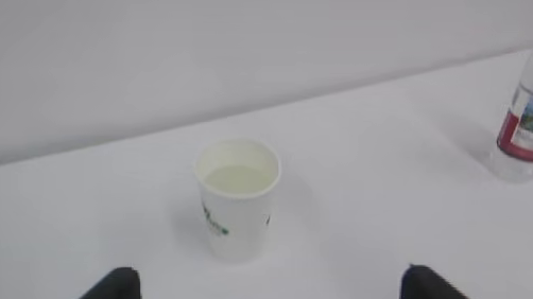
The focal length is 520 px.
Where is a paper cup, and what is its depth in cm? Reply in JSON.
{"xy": [237, 197], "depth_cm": 45.0}
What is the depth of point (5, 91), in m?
0.609
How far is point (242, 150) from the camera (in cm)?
52.3
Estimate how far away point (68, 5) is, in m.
0.572
